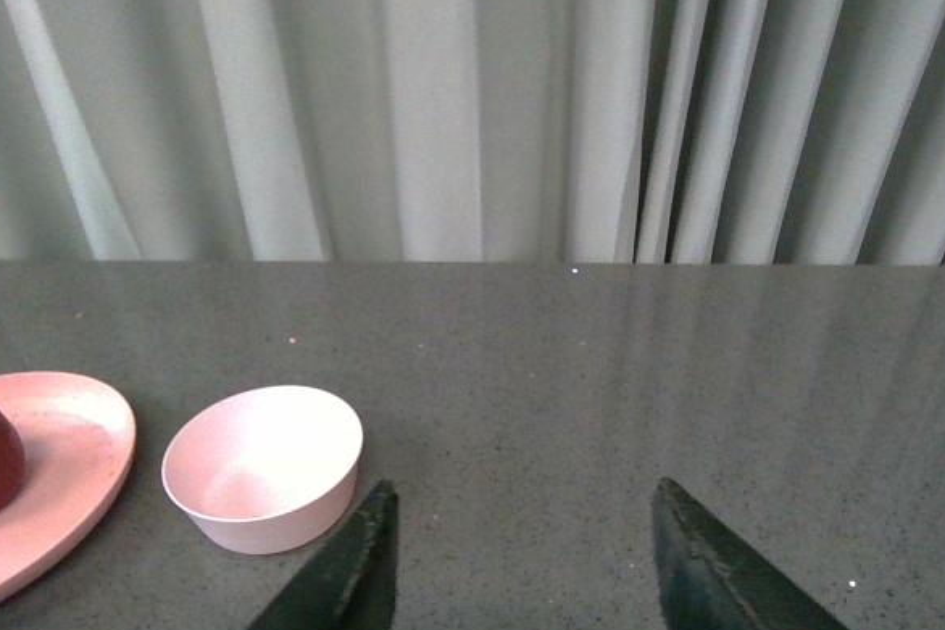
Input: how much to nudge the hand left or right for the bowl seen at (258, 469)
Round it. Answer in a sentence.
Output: Compared with the fingertips, the bowl seen at (258, 469) sits off to the side by 15 centimeters left.
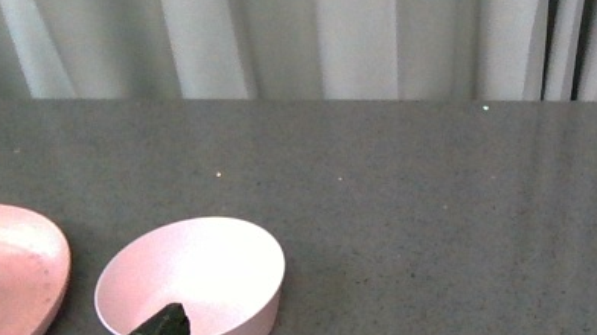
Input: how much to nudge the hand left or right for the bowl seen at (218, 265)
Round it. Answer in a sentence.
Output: Compared with the fingertips, the bowl seen at (218, 265) sits off to the side by 13 centimeters left.
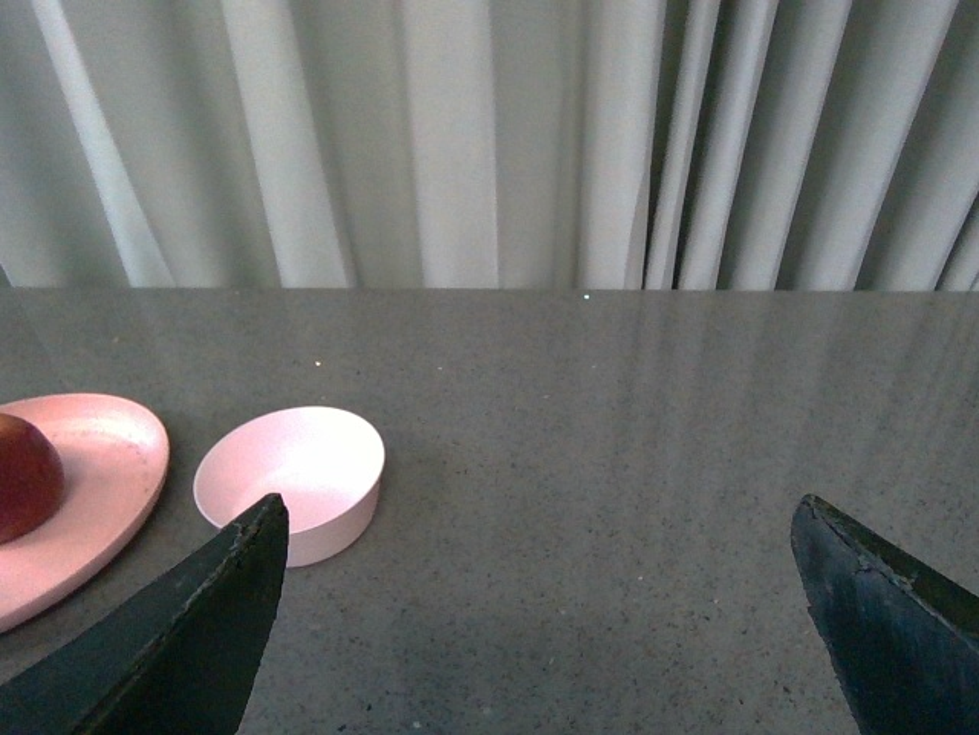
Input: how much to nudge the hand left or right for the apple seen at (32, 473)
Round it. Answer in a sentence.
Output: Compared with the fingertips, the apple seen at (32, 473) sits off to the side by 30 centimeters left.
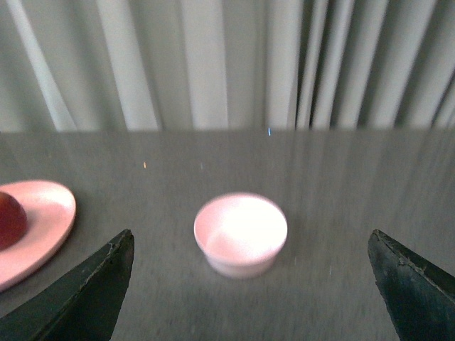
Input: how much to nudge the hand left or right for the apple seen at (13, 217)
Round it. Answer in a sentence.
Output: Compared with the fingertips, the apple seen at (13, 217) sits off to the side by 31 centimeters left.
